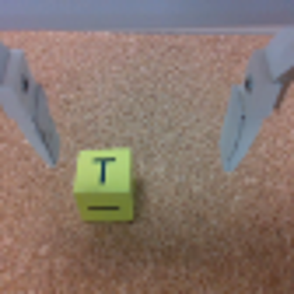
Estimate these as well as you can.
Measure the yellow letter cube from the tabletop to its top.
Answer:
3.3 centimeters.
